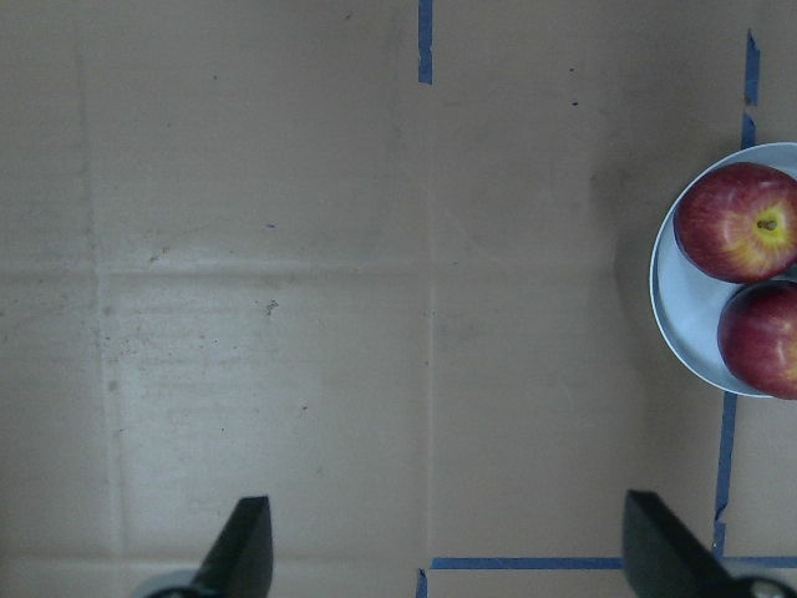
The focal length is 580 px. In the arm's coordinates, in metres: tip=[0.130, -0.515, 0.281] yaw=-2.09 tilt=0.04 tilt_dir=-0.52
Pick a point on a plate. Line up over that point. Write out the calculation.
Plate: at (688, 298)
Where the gripper would land: (420, 354)
Offset right in the image ≈ 0.198 m
Offset up in the image ≈ 0.039 m
Image right, in the arm's axes = (cos(yaw), sin(yaw)) = (cos(-2.09), sin(-2.09)) = (-0.496, -0.868)
Image up, in the arm's axes = (-sin(yaw), cos(yaw)) = (0.868, -0.496)
Move = offset right × image right + offset up × image up = 0.198 × (-0.496, -0.868) + 0.039 × (0.868, -0.496) = (-0.064, -0.191) m
Target = tip + move = (0.130, -0.515) + (-0.064, -0.191) = (0.066, -0.706) m
Distance to move = √((-0.064)² + (-0.191)²) = 0.201 m
Lined up already (within 0.02 m)? 0.201 ≥ 0.02, so no
